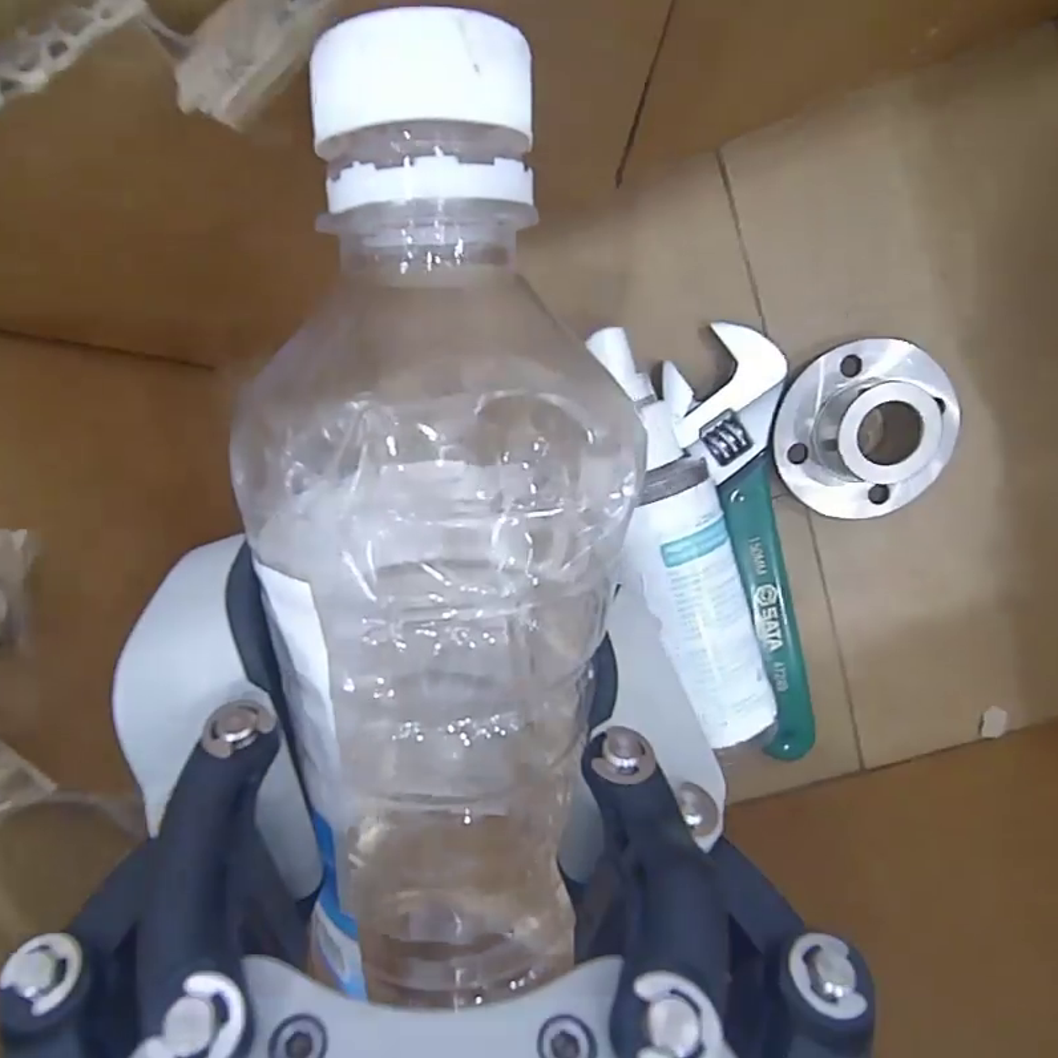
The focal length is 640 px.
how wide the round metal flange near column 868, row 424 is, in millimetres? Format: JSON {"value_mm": 60}
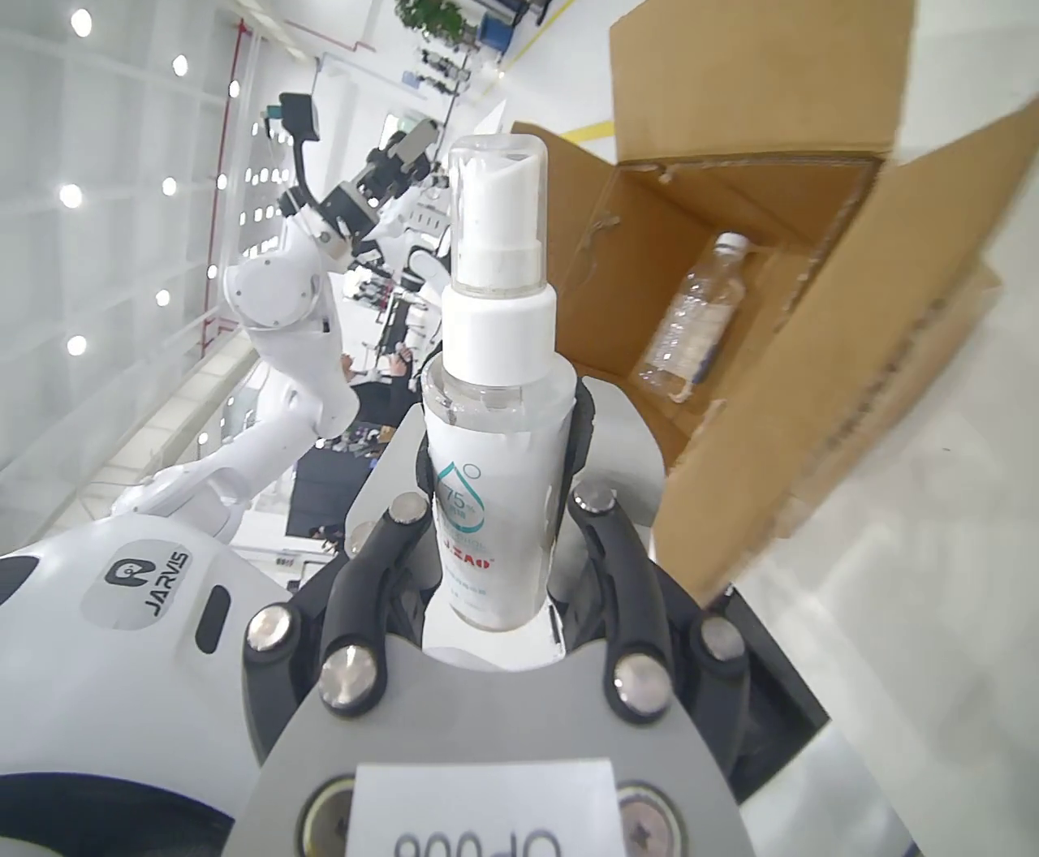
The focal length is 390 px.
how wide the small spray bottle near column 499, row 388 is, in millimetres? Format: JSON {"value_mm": 39}
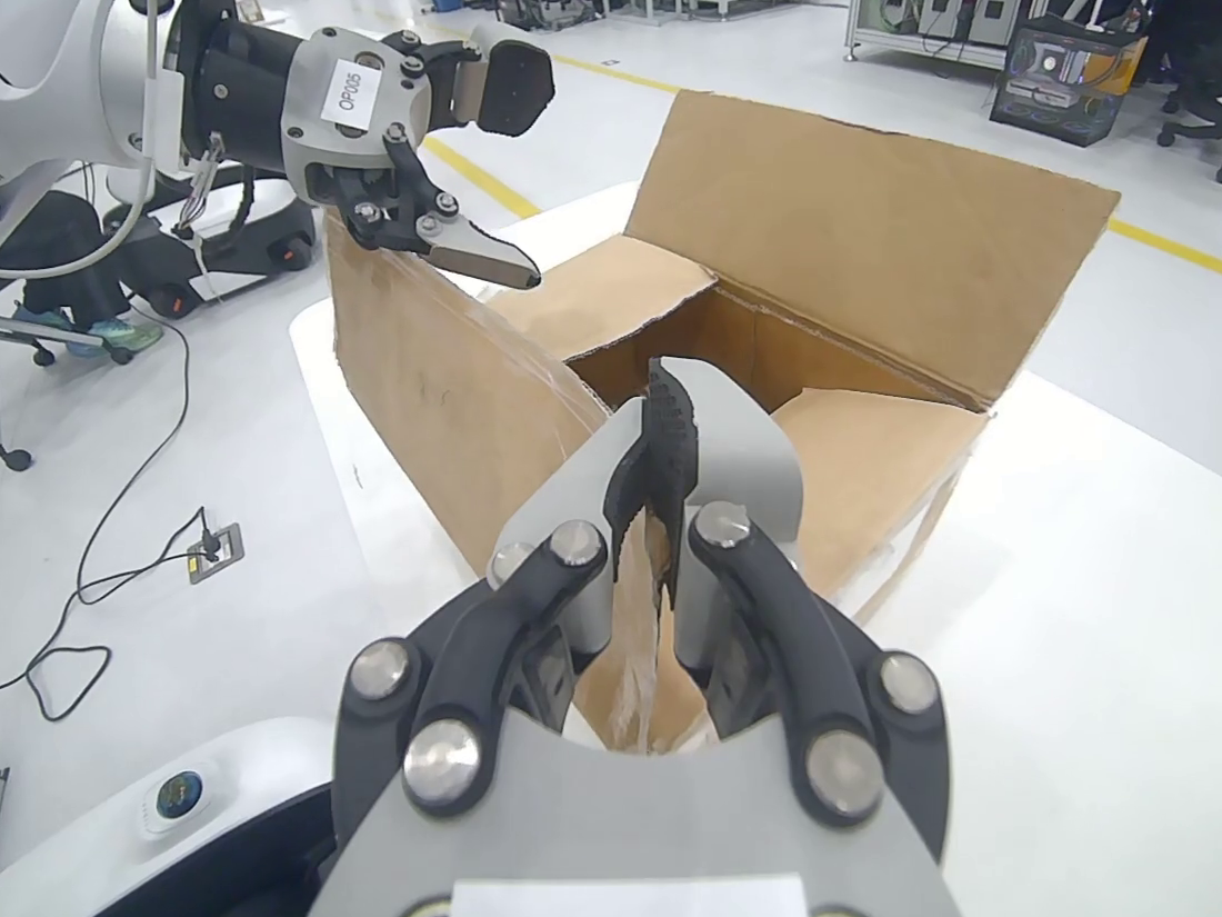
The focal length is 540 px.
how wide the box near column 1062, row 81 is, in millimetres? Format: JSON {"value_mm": 497}
